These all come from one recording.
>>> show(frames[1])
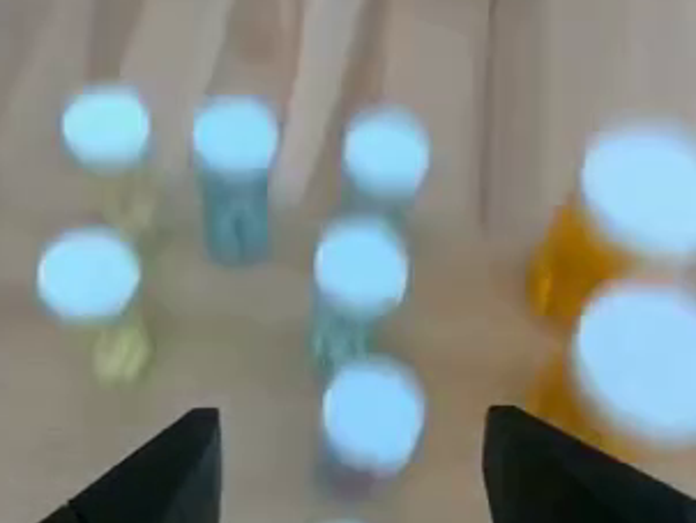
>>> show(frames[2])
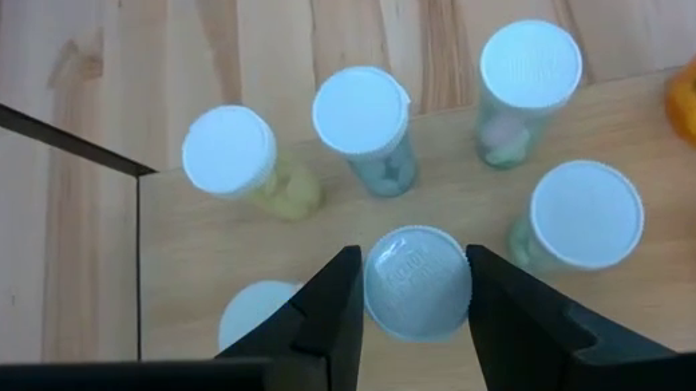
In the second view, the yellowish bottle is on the left.
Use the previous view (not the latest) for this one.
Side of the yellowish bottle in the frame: left.
